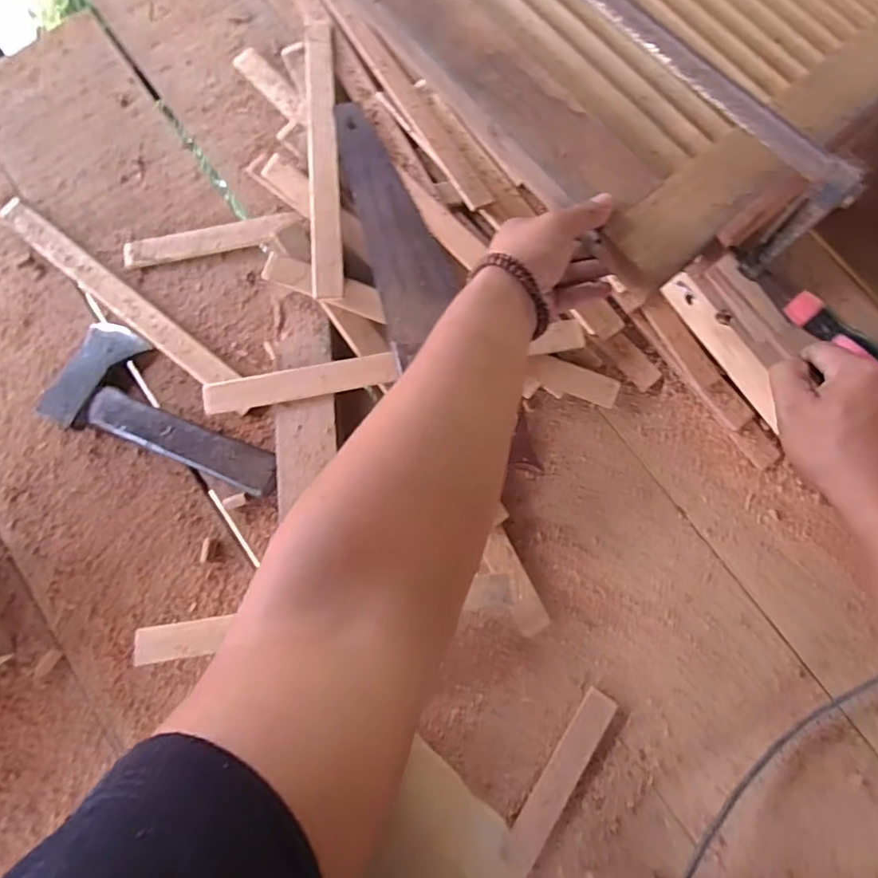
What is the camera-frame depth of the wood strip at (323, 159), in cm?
65.7
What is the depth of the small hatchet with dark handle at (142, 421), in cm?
61.6
